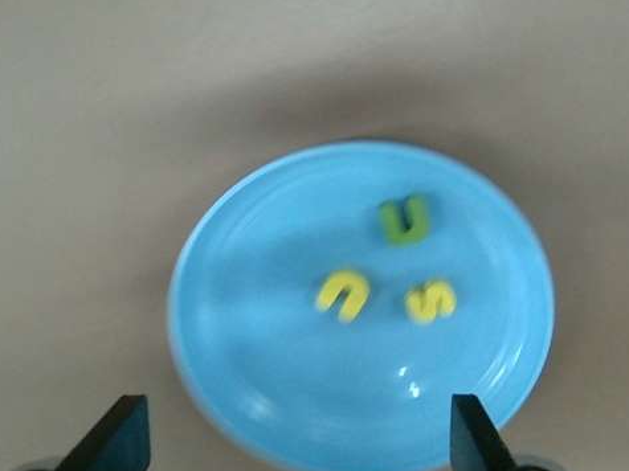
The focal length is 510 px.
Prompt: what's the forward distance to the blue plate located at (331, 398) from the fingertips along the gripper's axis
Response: 5.0 inches

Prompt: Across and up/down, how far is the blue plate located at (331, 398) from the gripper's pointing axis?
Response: right by 0.3 inches and down by 2.3 inches

